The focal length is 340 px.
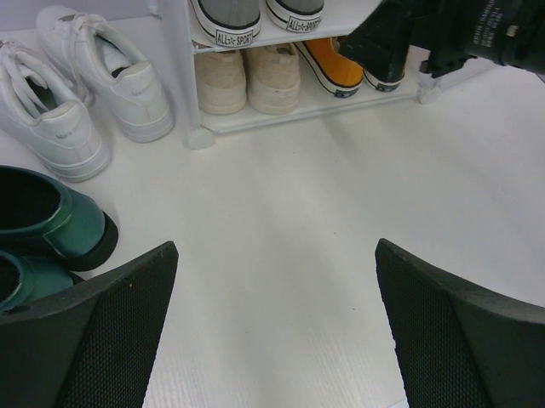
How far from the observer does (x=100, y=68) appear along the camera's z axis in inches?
15.99

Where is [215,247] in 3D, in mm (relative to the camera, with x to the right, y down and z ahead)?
(-76, 53, 416)

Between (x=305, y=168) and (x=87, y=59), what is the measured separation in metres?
0.314

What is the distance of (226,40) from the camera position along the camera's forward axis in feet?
1.139

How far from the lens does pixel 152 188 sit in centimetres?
44.2

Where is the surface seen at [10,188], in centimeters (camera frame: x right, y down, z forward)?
(-27.8, -1.8, 34.4)

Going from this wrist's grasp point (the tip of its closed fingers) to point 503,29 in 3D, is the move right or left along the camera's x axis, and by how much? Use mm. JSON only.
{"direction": "right", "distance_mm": 161}

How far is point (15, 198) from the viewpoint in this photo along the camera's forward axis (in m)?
0.347

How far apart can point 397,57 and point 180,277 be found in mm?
321

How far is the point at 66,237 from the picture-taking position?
32.5cm

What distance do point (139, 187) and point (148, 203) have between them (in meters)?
0.028

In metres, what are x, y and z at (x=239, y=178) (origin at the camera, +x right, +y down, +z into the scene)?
(-0.052, -0.037, 0.465)

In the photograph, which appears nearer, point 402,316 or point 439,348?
point 439,348

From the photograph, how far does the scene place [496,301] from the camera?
0.080 metres

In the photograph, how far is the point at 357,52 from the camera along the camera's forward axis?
1.013 feet

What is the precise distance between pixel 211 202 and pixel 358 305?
0.228 m

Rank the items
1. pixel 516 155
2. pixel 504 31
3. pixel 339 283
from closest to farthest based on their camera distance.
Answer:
pixel 504 31, pixel 339 283, pixel 516 155

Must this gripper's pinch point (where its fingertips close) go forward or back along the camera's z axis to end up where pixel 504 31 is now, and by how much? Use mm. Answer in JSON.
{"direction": "forward", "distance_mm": 82}

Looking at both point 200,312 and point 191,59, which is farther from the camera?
point 200,312

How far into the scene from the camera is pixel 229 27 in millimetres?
337

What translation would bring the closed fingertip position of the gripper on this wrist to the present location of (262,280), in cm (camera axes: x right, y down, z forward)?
(-1.6, 7.3, 25.5)

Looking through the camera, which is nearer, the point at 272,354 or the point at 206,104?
the point at 272,354

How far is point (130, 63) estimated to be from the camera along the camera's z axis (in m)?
0.441

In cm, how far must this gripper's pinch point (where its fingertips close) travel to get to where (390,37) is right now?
22.0

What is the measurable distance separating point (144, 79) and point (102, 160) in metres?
0.120

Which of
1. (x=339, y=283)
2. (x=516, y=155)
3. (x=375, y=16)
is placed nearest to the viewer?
(x=375, y=16)

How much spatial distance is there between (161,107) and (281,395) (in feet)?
1.239
